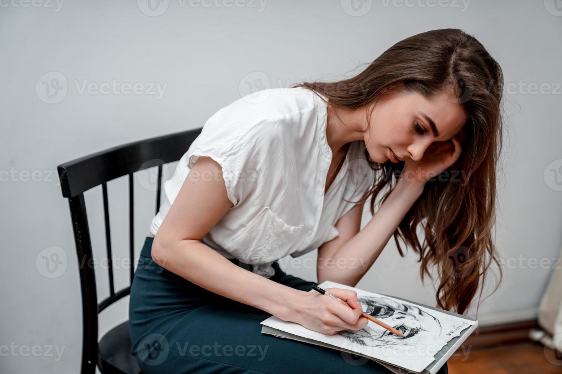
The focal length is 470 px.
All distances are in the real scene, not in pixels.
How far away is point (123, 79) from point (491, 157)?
0.92 m

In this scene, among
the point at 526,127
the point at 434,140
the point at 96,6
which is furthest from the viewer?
the point at 526,127

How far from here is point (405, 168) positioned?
3.66ft

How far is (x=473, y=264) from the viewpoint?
1074 mm

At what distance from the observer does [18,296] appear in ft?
4.25

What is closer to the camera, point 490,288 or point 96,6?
point 96,6

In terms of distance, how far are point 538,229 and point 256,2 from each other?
56.7 inches

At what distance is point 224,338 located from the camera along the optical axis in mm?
830

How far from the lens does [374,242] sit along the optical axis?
3.56 feet

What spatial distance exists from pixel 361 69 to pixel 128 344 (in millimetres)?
1066

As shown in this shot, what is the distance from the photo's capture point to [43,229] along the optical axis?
1278 mm

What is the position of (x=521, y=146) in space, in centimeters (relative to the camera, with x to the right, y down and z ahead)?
(90, -15, 178)

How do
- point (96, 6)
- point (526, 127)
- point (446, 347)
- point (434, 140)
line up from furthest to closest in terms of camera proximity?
point (526, 127) → point (96, 6) → point (434, 140) → point (446, 347)

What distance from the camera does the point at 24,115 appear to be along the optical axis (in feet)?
3.88

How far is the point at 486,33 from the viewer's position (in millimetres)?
1637

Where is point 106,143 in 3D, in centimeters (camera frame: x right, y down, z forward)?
(-47, -12, 128)

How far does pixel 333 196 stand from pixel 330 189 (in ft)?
0.06

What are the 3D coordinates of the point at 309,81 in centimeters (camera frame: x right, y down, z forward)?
(9, -33, 149)

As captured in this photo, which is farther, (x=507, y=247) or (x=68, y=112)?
(x=507, y=247)

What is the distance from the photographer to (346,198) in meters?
1.16

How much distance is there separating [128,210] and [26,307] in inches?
14.9

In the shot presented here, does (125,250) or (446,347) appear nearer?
(446,347)

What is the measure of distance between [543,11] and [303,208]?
1298 millimetres
